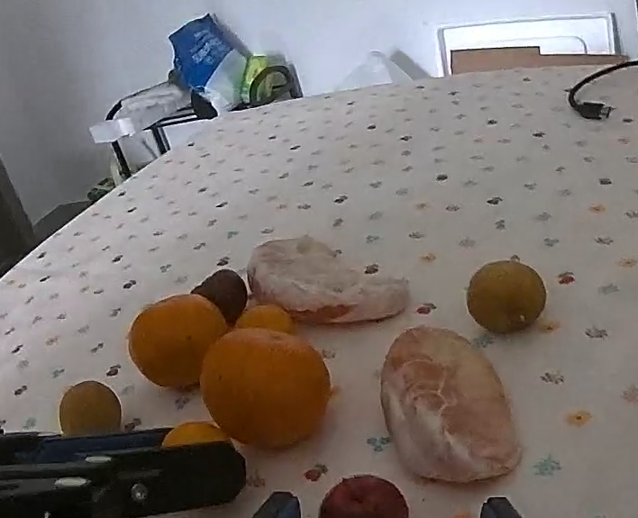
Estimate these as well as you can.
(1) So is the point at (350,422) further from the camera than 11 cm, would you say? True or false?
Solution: True.
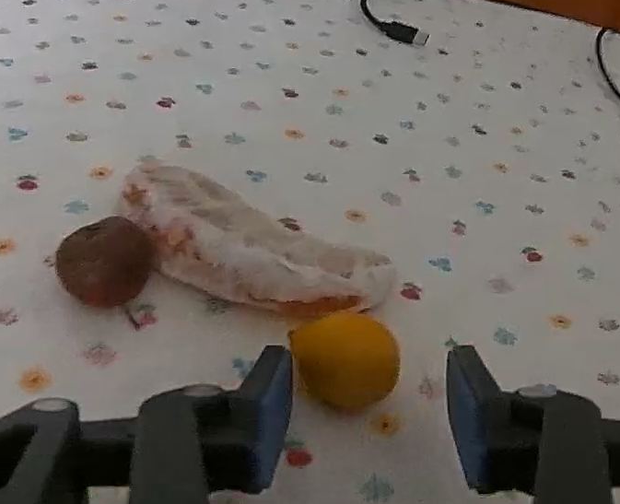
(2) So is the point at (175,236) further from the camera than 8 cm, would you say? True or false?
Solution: True.
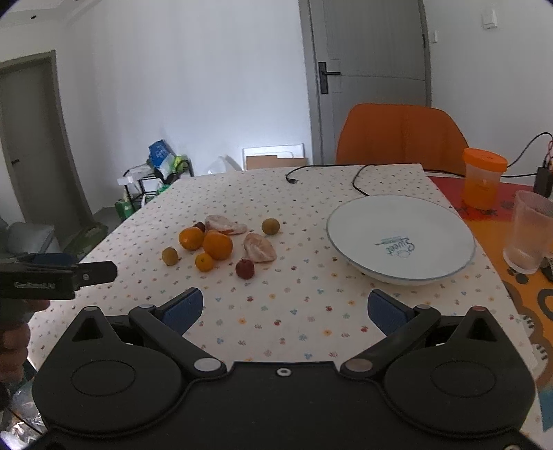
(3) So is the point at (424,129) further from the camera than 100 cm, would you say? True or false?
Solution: False.
